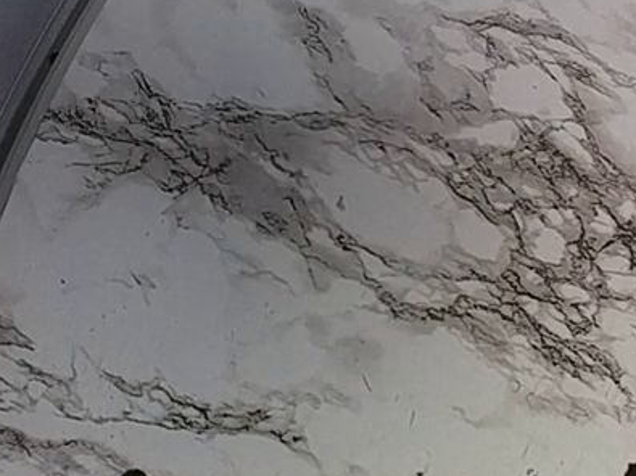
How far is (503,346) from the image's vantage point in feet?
0.904

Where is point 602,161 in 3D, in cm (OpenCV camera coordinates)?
(18.0, -4.8, 31.0)

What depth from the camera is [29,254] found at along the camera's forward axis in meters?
0.257

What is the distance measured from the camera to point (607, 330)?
0.285m

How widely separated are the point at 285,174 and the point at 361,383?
11.3 centimetres

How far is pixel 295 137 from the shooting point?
287 mm

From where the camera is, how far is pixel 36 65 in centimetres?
31.9

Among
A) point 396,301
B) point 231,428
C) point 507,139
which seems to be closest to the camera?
point 231,428

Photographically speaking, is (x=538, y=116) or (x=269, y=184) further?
(x=538, y=116)

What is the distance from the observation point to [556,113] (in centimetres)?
31.2

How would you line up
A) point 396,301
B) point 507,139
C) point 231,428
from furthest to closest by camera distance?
1. point 507,139
2. point 396,301
3. point 231,428

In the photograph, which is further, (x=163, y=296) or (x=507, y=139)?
(x=507, y=139)

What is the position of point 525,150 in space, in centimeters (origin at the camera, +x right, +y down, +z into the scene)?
(12.3, -5.2, 30.3)

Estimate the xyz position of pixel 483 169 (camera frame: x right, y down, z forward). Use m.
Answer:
(0.094, -0.039, 0.297)

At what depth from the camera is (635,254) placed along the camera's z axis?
29.8cm

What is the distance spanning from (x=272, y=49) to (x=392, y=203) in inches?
4.37

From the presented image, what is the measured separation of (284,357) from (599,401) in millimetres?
182

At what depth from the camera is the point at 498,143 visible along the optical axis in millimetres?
302

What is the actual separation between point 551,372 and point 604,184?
0.406ft

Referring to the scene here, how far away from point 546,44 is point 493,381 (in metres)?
0.221

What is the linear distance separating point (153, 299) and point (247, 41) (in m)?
0.152

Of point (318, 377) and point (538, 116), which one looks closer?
point (318, 377)

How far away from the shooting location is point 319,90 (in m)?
0.294
